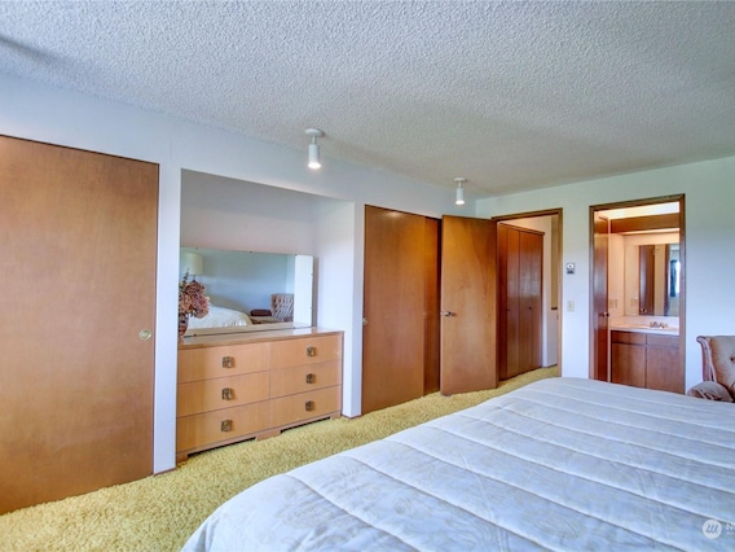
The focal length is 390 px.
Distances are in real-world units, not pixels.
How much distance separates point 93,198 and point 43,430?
1.30 meters

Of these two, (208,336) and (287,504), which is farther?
(208,336)

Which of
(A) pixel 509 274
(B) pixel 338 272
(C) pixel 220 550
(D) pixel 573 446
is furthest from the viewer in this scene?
(A) pixel 509 274

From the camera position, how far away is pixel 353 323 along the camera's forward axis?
3.53m

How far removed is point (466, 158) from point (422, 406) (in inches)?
93.4

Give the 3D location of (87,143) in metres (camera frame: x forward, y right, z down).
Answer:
(2.30, -1.60, -0.76)

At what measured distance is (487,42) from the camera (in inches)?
66.8

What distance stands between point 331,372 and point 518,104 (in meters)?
2.57

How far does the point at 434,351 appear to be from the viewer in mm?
4411

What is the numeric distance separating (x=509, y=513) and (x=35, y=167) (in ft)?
8.89

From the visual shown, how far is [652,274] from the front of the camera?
437cm

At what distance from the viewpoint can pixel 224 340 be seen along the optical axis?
2.98 metres

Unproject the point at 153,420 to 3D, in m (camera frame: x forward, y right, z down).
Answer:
(2.49, -1.33, 0.90)

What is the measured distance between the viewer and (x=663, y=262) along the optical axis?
425 centimetres

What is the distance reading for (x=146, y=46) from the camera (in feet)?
6.02

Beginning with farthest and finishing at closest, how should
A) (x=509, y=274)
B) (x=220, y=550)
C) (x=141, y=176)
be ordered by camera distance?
1. (x=509, y=274)
2. (x=141, y=176)
3. (x=220, y=550)

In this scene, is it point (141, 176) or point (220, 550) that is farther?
point (141, 176)

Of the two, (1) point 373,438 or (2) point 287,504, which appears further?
(1) point 373,438

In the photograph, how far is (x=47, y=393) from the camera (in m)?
2.19

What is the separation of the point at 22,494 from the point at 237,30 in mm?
2569

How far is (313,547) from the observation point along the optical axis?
2.86 ft

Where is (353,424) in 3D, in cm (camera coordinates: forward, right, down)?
(336, -11, 128)

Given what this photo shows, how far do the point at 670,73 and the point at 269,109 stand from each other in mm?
2208
